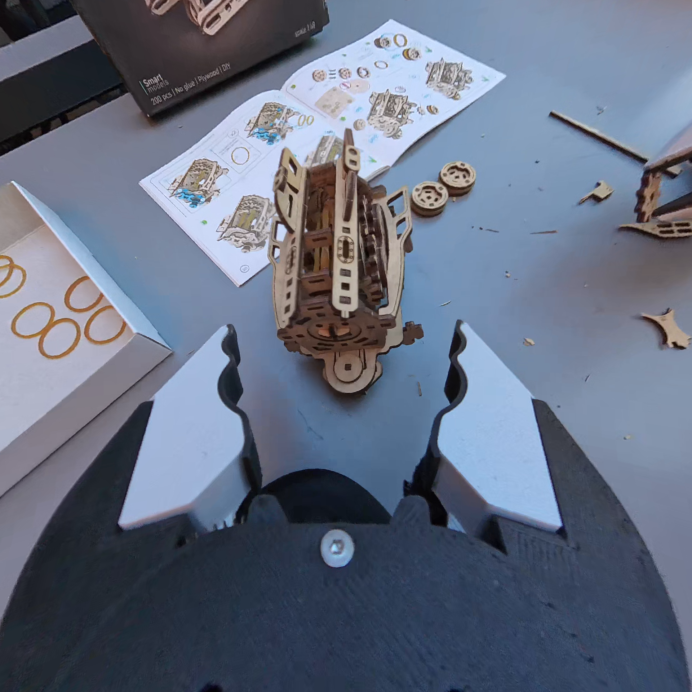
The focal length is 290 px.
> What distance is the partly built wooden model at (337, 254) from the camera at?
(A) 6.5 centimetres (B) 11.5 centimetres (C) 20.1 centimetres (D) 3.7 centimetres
(B) 11.5 centimetres
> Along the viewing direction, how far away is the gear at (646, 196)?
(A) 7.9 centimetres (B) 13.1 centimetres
(B) 13.1 centimetres
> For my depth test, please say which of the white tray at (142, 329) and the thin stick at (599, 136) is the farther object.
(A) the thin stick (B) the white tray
(A) the thin stick
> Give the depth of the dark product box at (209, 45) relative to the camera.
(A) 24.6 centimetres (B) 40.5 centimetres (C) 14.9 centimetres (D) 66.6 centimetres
(A) 24.6 centimetres
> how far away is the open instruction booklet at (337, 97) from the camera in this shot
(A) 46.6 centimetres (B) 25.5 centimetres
(B) 25.5 centimetres
